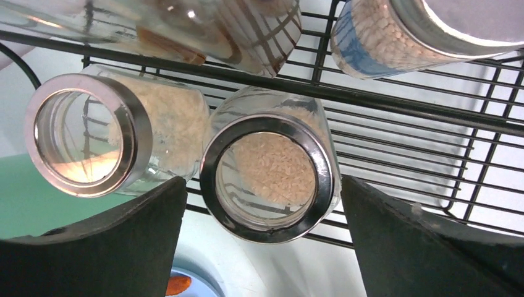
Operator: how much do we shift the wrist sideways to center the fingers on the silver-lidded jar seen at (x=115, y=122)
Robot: 7.7 cm to the left or so.
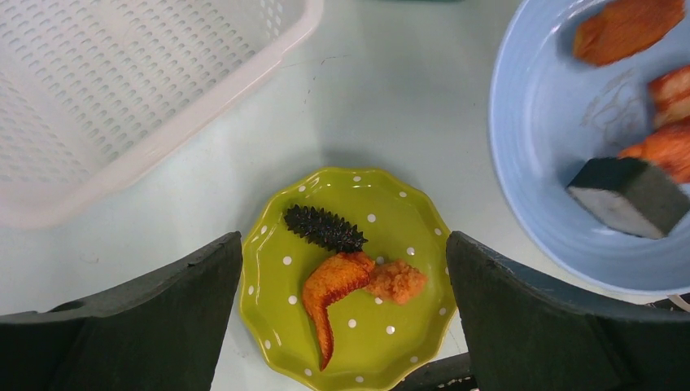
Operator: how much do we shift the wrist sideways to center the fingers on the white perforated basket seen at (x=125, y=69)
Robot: 20.7 cm to the left or so.
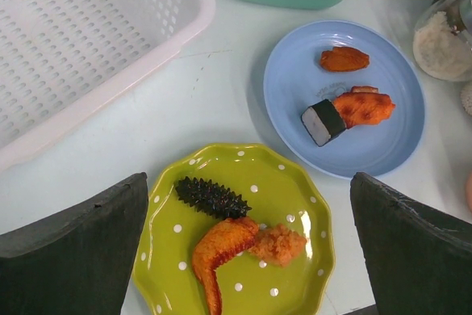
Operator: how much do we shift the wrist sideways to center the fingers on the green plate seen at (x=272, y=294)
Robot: 2.0 cm to the right or so.
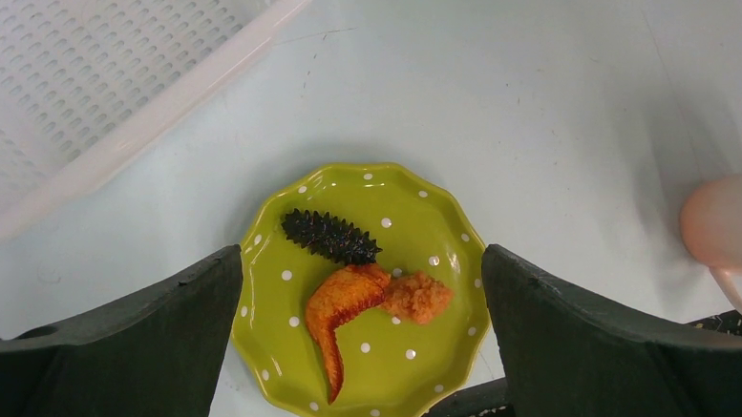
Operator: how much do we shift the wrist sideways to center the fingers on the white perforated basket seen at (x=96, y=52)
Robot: 20.8 cm to the left or so.
